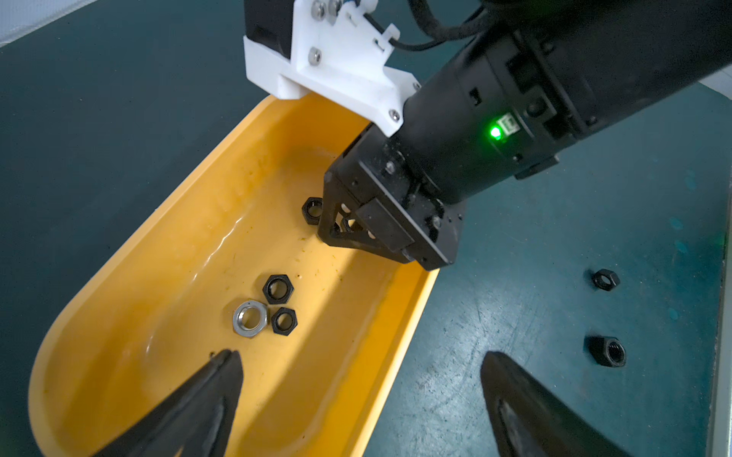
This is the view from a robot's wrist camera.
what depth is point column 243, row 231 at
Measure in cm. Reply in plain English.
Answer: Point column 243, row 231 lies at roughly 21.4 cm from the camera.
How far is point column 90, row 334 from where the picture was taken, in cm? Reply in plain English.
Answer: The camera sees point column 90, row 334 at a depth of 13.8 cm.
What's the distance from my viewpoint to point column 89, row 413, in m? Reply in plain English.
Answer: The range from the camera to point column 89, row 413 is 0.132 m.
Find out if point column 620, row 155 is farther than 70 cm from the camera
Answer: No.
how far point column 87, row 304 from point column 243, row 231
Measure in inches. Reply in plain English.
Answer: Point column 243, row 231 lies at a distance from point column 87, row 304 of about 3.9 in.
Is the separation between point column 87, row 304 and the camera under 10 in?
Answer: Yes.
